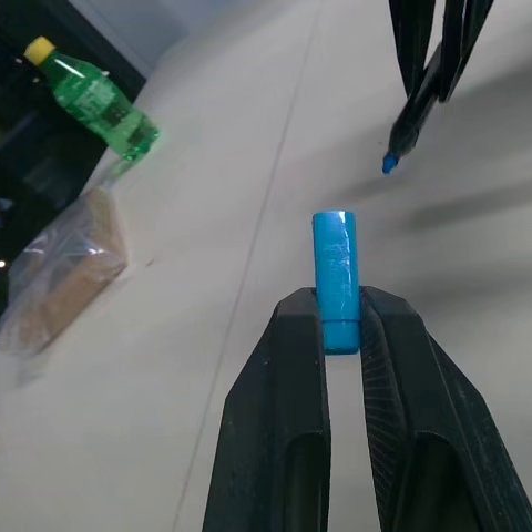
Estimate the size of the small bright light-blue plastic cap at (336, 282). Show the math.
Real size ≈ 3.3 cm
Opposite edges: (333, 210), (340, 353)
Size in the image = √((340 - 333)² + (353 - 210)²) = 143 px
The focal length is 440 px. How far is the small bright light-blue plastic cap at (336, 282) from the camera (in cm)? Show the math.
Depth = focal length × real size / size in the image = 440 × 3.3 / 143 = 10.2 cm
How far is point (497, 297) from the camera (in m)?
0.18
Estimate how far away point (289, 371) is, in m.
0.07
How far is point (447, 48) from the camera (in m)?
0.16
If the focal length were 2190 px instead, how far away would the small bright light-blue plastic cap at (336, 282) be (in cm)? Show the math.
Depth = focal length × real size / size in the image = 2190 × 3.3 / 143 = 50.5 cm
